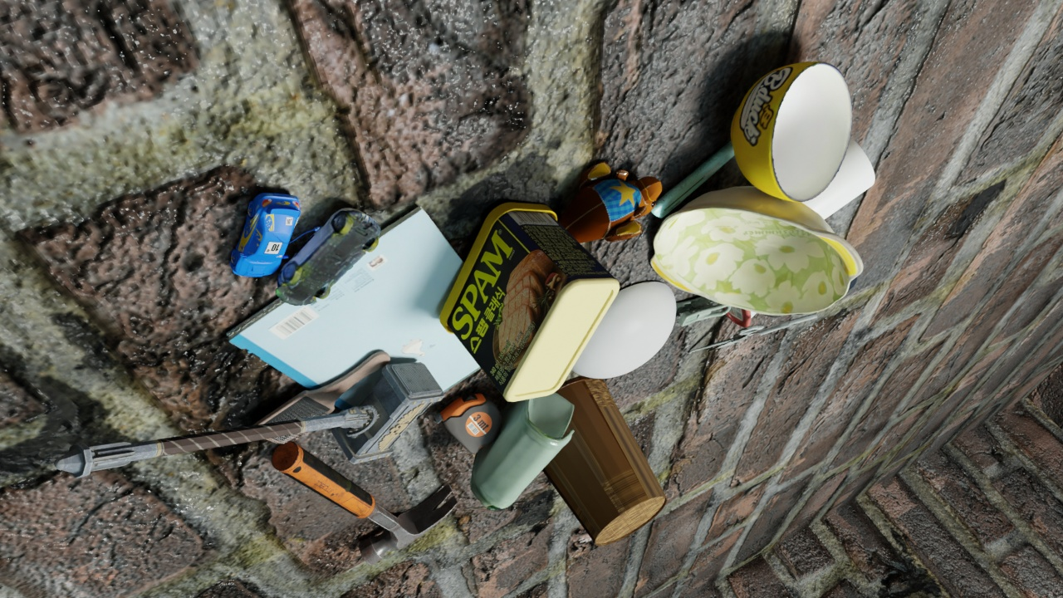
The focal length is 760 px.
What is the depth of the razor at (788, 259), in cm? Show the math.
Edge pixels: (786, 220), (786, 315)
Real span across the view ~ 11.2 cm
Span in pixels = 315 - 220 = 95 px
Distance from the camera = focal length * real span / span in pixels = 760 * 11.2 / 95 = 89.6 cm
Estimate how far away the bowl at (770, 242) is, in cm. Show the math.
Edge pixels: (663, 221), (851, 284)
Real span across the view ~ 19.7 cm
Span in pixels = sqrt((851 - 663)**2 + (284 - 221)**2) = 198 px
Distance from the camera = focal length * real span / span in pixels = 760 * 19.7 / 198 = 75.6 cm
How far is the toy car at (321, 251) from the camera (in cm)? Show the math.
Edge pixels: (368, 214), (284, 301)
Real span across the view ~ 8.8 cm
Span in pixels = sqrt((368 - 284)**2 + (301 - 214)**2) = 121 px
Distance from the camera = focal length * real span / span in pixels = 760 * 8.8 / 121 = 55.3 cm
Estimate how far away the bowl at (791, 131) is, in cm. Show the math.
Edge pixels: (796, 63), (796, 201)
Real span across the view ~ 12.2 cm
Span in pixels = 201 - 63 = 138 px
Distance from the camera = focal length * real span / span in pixels = 760 * 12.2 / 138 = 67.2 cm
